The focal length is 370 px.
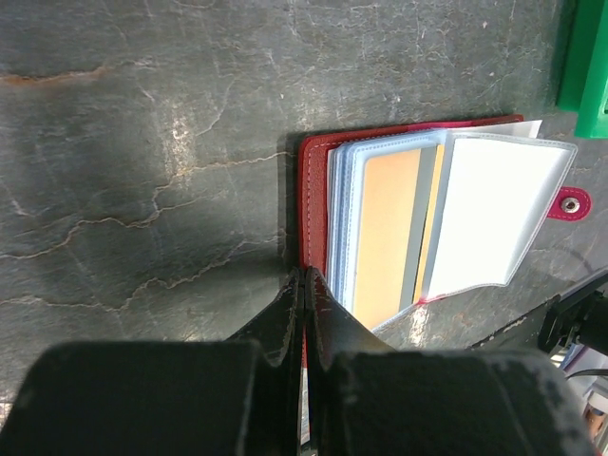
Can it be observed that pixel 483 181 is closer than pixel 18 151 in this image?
No

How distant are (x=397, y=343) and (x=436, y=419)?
0.209 m

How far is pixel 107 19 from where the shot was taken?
0.091 meters

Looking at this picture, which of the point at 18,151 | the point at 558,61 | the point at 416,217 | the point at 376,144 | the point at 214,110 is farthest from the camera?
the point at 558,61

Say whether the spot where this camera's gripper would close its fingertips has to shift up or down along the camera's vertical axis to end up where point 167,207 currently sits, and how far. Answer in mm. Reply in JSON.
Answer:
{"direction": "up", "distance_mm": 26}

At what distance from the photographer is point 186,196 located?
0.387ft

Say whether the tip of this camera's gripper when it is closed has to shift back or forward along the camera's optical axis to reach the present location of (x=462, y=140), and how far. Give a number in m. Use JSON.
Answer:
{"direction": "forward", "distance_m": 0.023}

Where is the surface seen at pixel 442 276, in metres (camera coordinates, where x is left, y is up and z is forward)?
(-0.074, -0.027, 0.206)

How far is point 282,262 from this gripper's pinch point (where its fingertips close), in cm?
1.1

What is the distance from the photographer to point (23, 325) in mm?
103

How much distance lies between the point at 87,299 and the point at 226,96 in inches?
2.94

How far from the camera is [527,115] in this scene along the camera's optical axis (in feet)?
0.748

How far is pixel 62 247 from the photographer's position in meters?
0.102

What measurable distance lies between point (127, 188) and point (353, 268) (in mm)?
92

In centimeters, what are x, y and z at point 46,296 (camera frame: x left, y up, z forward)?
(7.4, -1.9, 10.4)

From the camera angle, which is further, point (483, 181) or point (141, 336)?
point (483, 181)

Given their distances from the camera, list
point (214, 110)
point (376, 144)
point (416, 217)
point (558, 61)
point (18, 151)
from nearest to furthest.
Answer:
point (18, 151) < point (214, 110) < point (376, 144) < point (416, 217) < point (558, 61)

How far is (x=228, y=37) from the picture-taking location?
0.358ft

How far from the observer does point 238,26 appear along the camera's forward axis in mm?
110

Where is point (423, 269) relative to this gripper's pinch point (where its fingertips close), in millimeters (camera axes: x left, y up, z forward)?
(-61, -1, 45)

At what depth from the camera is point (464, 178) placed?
0.182 meters

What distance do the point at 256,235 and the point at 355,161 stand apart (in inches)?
1.78

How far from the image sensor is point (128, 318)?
0.120m

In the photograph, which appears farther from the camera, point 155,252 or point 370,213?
point 370,213

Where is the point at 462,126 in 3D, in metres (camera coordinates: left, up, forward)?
(-0.075, 0.051, 0.183)

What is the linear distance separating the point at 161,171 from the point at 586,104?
0.231m

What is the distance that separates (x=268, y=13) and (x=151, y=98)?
0.045 meters
